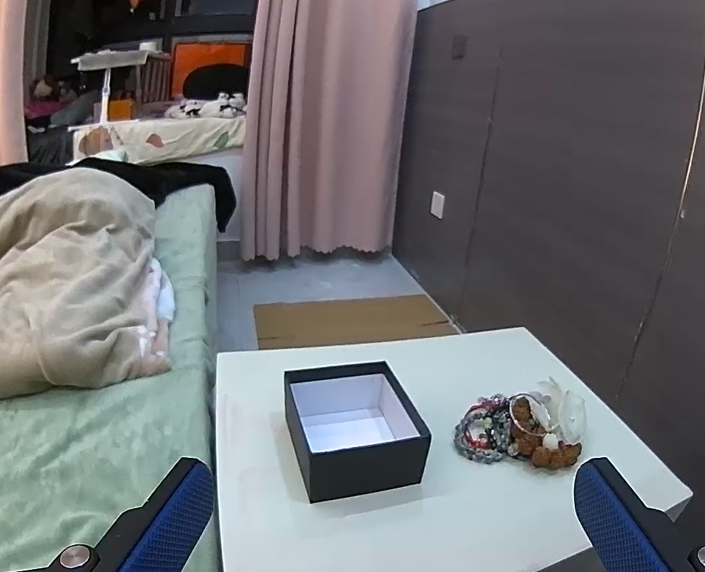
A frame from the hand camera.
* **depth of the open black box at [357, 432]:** 0.424 m.
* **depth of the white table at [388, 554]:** 0.294 m.
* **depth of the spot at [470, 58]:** 1.364 m.
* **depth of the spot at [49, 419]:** 0.391 m.
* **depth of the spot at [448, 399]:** 0.482 m.
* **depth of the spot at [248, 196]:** 1.771 m.
